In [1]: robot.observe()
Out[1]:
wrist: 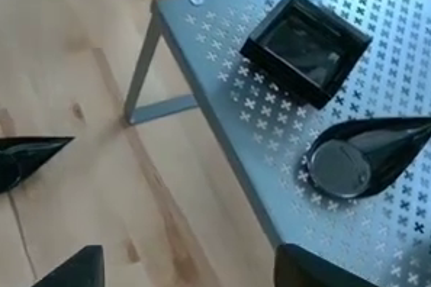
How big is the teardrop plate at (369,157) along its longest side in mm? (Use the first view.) 71
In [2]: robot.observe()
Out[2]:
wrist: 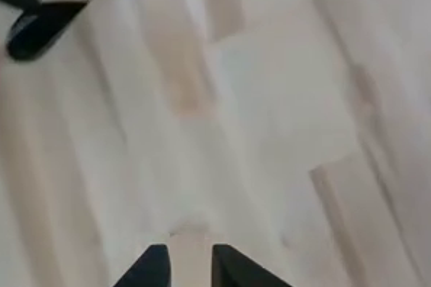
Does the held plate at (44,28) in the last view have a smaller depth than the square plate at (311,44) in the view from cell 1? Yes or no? No.
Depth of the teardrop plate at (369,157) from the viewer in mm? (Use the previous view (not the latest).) 291
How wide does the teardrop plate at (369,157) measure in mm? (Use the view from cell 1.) 48
